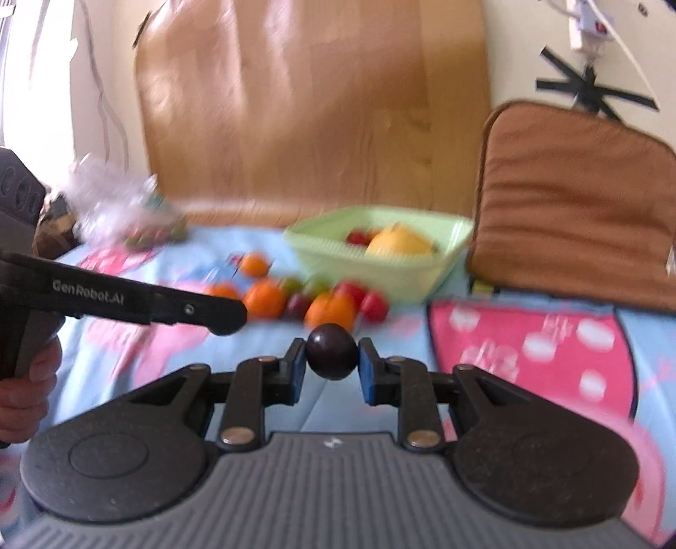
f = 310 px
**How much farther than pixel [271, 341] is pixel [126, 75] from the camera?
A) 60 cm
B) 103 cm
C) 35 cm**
C

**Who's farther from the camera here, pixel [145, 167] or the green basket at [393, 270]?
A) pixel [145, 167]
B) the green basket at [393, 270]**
A

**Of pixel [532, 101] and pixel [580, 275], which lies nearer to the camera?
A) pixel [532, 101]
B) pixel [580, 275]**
B

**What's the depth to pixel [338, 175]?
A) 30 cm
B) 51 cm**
B

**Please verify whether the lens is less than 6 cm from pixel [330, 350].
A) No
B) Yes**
A

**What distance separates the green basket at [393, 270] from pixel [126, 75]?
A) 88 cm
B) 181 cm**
A

